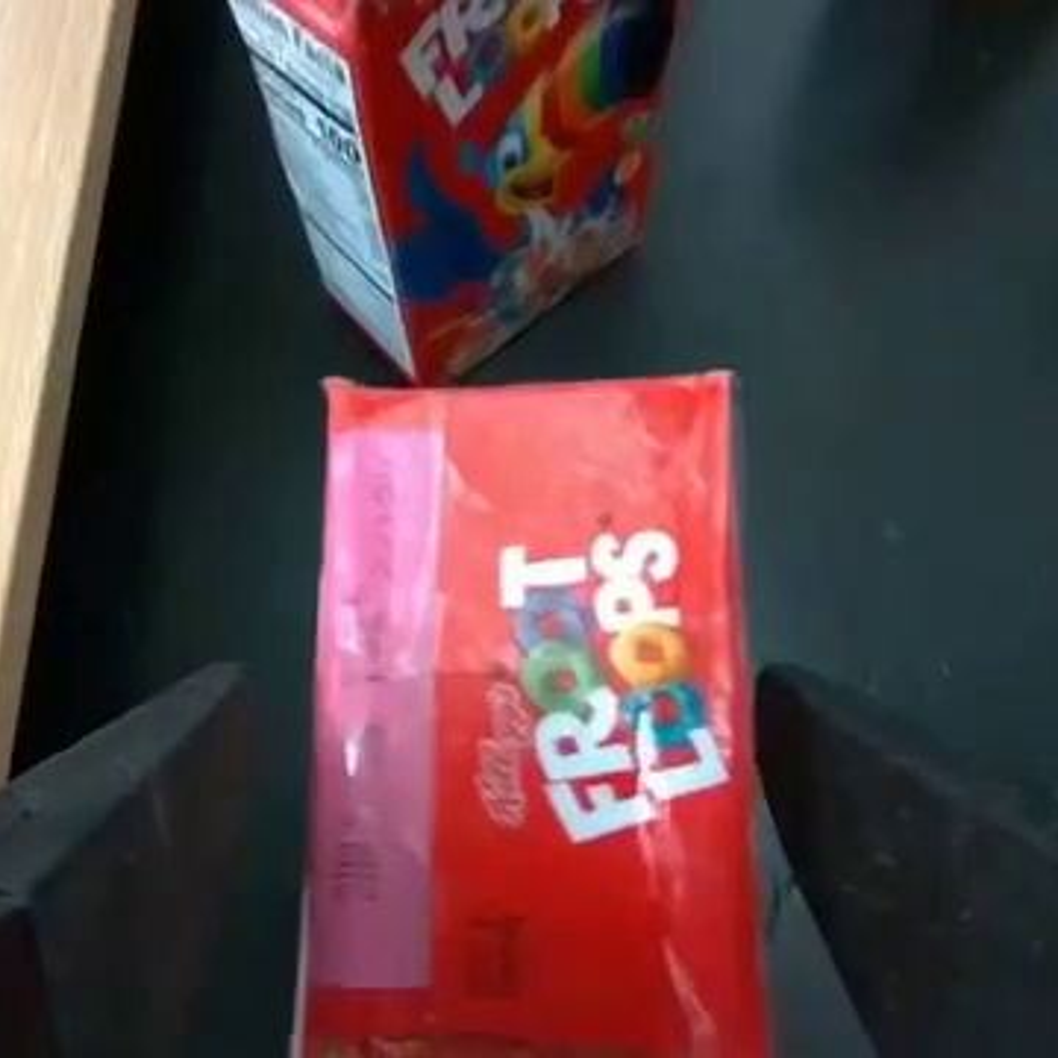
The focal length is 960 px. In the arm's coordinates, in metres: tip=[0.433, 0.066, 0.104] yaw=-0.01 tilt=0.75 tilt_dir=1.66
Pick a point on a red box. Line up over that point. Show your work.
Red box: at (533, 877)
Where the gripper would land: (507, 703)
Gap right in the image ≈ 0.001 m
Gap up in the image ≈ -0.020 m
Image right, in the arm's axes = (cos(yaw), sin(yaw)) = (cos(-0.01), sin(-0.01)) = (1.000, -0.010)
Image up, in the arm's axes = (-sin(yaw), cos(yaw)) = (0.010, 1.000)
Move = gap right · image right + gap up · image up = 0.001 · (1.000, -0.010) + (-0.020) · (0.010, 1.000) = (0.001, -0.020) m
Target = tip + move = (0.433, 0.066) + (0.001, -0.020) = (0.434, 0.046) m
Distance to move = √(0.001² + (-0.020)²) = 0.02002 m
Lined up already (within 0.02 m)? 0.02002 ≥ 0.02, so no
